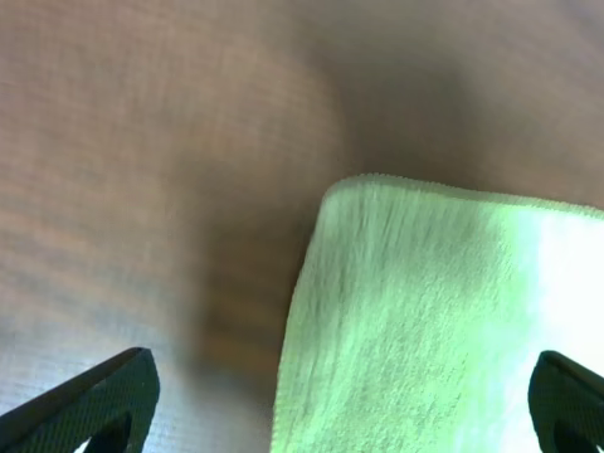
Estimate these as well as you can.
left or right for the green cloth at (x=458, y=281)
right
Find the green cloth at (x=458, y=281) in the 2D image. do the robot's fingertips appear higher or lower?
lower
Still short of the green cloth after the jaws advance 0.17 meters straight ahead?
nope
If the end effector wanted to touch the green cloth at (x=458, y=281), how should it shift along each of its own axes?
right by 0.055 meters / down by 0.033 meters / forward by 0.088 meters
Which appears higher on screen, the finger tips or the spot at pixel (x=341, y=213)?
the spot at pixel (x=341, y=213)
